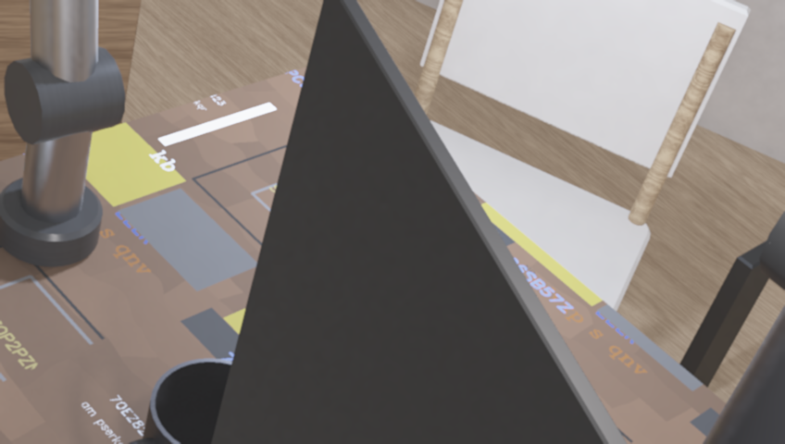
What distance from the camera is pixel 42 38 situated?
3.330 feet

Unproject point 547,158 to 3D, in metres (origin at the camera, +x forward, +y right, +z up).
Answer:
(3.071, 0.338, 0.138)

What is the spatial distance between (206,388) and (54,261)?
0.217 metres

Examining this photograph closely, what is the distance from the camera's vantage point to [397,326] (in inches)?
22.49

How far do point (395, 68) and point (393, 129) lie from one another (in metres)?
0.027

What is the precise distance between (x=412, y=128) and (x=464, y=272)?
66mm

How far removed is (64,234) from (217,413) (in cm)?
21.7

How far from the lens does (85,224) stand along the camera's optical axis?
3.666 ft

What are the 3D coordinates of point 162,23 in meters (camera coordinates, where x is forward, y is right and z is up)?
(3.101, -0.506, 0.437)

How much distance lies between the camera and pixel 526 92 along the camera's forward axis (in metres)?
2.133

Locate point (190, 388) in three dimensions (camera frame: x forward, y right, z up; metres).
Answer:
(0.964, -0.138, -0.114)

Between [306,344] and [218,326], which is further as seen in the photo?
[218,326]

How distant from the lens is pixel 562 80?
209.8cm

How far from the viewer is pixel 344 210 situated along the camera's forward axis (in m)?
0.613

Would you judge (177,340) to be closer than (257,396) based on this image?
No

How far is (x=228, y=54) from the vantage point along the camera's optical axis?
3.073 meters

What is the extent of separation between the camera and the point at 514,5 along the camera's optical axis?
81.26 inches

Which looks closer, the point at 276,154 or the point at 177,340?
the point at 177,340

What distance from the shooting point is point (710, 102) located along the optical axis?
10.798 feet

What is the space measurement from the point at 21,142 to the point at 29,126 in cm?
98.8

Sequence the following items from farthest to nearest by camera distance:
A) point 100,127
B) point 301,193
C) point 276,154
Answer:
1. point 276,154
2. point 100,127
3. point 301,193

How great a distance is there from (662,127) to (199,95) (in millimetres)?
1176

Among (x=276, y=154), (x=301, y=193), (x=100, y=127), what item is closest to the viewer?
(x=301, y=193)
